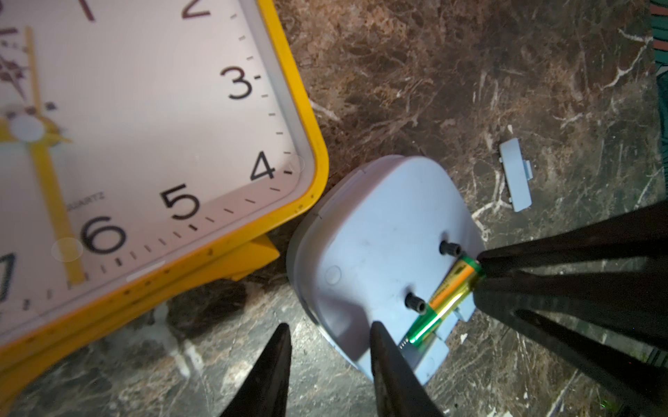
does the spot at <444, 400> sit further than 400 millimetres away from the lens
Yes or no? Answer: No
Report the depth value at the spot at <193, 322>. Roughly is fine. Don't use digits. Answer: One hundred six millimetres
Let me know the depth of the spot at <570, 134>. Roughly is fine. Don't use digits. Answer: Two hundred forty-one millimetres
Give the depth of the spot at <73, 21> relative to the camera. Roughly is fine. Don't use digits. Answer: Sixty-six millimetres
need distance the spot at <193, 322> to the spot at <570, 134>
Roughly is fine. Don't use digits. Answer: Three hundred fifty-eight millimetres
